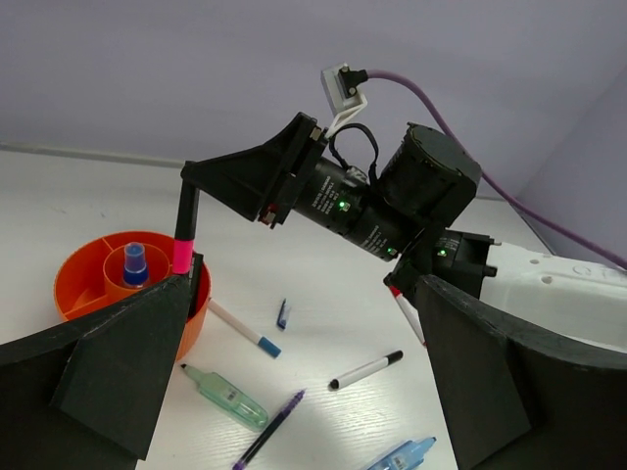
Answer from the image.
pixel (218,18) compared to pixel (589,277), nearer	pixel (589,277)
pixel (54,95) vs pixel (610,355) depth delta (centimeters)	53.2
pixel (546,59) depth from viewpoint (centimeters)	75.0
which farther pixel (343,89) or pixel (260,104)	pixel (260,104)
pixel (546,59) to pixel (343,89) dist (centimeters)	65.1
